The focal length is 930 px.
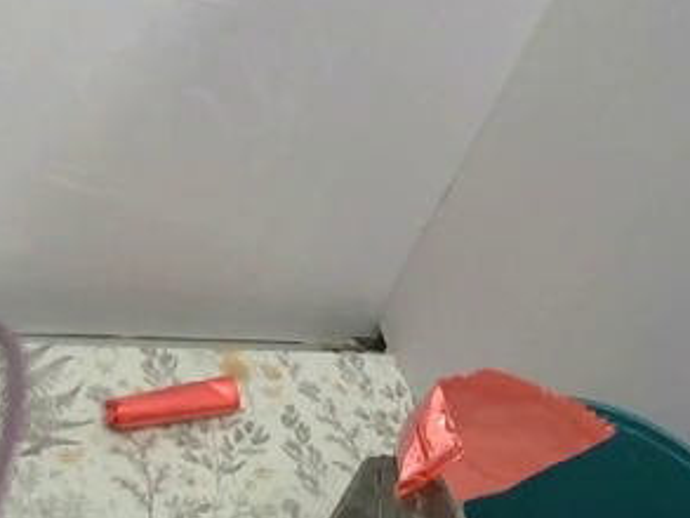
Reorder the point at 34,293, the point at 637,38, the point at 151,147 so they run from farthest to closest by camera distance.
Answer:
the point at 34,293
the point at 151,147
the point at 637,38

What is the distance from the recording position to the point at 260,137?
0.814 m

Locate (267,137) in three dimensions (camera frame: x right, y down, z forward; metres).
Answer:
(-0.066, -0.102, 0.817)

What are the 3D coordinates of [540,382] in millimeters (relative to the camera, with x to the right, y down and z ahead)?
(172, 108, 798)

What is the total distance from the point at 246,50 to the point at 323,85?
0.077 metres

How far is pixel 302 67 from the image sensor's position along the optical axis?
78.0 cm

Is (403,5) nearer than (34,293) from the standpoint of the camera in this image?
Yes

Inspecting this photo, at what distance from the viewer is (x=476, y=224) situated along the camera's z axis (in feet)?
2.925

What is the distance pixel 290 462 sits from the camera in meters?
0.822

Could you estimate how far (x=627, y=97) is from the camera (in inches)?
29.12

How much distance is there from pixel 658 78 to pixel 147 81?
0.393 m

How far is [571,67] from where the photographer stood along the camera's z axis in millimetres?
798

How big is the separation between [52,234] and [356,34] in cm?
30.8

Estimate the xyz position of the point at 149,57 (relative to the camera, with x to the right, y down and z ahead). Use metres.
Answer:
(-0.147, -0.151, 0.731)

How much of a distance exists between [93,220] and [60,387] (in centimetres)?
14.5

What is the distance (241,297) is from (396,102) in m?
0.255

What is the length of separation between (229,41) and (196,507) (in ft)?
1.219

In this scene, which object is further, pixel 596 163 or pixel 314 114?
pixel 314 114

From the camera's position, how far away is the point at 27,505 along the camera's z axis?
27.41 inches

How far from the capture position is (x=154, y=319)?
92.2 centimetres

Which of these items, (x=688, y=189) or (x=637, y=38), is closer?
(x=688, y=189)

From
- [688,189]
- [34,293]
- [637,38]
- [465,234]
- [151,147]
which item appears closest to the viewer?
[688,189]

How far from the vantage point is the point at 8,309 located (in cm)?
85.2
